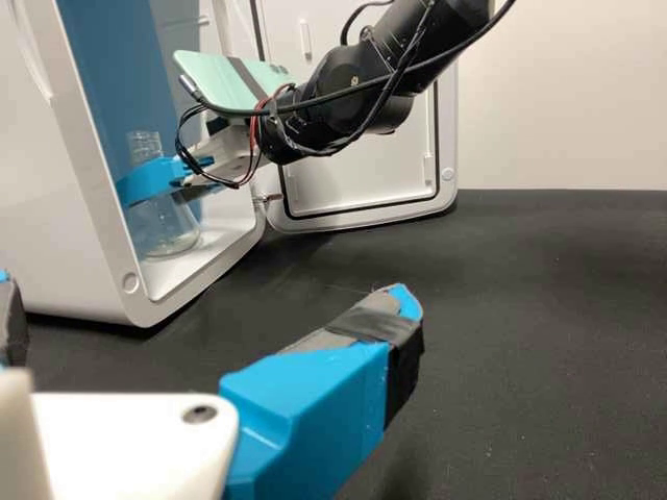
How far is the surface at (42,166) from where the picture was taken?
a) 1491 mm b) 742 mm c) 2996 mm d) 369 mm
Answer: d)
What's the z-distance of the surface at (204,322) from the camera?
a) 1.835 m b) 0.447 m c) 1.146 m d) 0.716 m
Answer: b)
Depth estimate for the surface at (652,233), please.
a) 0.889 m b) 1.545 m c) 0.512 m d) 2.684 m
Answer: c)
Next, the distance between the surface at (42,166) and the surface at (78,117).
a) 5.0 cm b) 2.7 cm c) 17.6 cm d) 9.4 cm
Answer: a)
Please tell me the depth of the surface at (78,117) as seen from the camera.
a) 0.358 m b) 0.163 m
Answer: a)
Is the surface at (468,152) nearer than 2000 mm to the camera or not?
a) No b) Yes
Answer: b)
